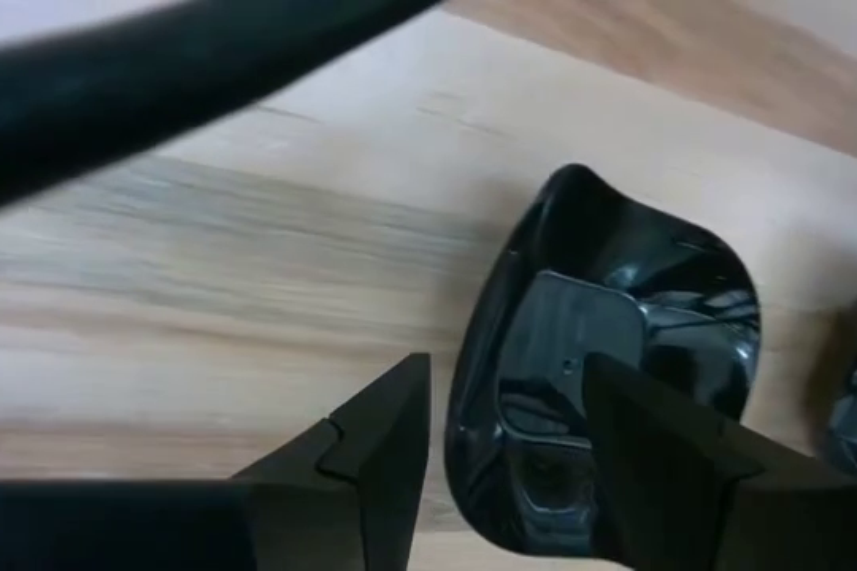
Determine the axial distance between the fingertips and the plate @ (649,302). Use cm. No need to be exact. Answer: In the pointing direction, the distance still to close between the jaws and the plate @ (649,302) is 2 cm.
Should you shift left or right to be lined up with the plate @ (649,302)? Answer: For alignment with the plate @ (649,302), the direction of travel is right.
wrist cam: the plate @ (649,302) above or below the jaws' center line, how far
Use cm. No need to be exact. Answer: In the end effector frame, the vertical misalignment between the approach axis and the plate @ (649,302) is 1 cm up.
